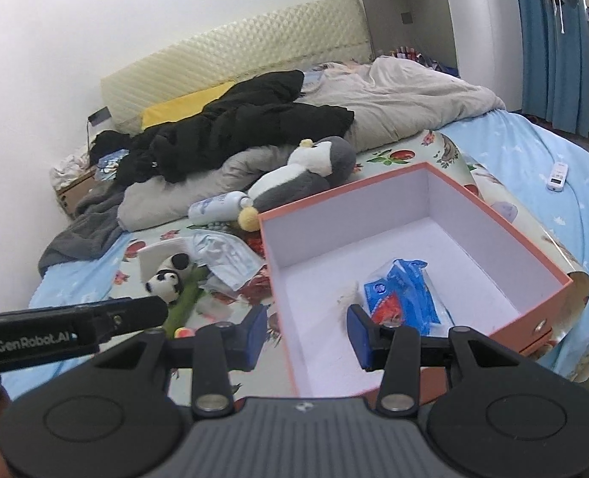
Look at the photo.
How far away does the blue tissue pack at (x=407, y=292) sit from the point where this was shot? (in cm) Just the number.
39.5
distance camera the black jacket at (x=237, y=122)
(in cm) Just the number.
83.3
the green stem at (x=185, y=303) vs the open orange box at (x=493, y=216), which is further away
green stem
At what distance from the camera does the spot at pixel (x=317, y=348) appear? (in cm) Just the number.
42.1
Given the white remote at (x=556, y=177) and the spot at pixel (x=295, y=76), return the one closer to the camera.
white remote at (x=556, y=177)
